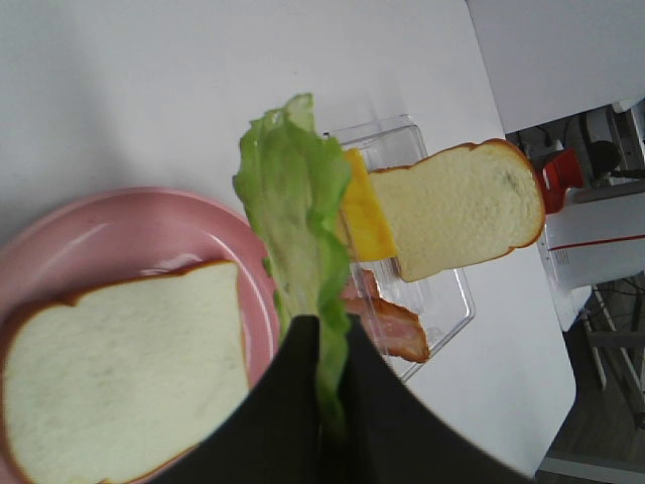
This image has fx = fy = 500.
Tell me the distance from the camera to pixel (136, 261). Use a full sentence.
The camera's distance to pixel (136, 261) comes out to 29.5 centimetres.
Tell me the distance from the camera to pixel (610, 440). Use a full sentence.
The camera's distance to pixel (610, 440) comes out to 275.9 centimetres.
Tell me the distance from the camera to pixel (624, 199). Use a full sentence.
The camera's distance to pixel (624, 199) comes out to 160.7 centimetres.
Tell me the distance from the camera to pixel (599, 82). Use a full sentence.
The camera's distance to pixel (599, 82) comes out to 60.9 centimetres.
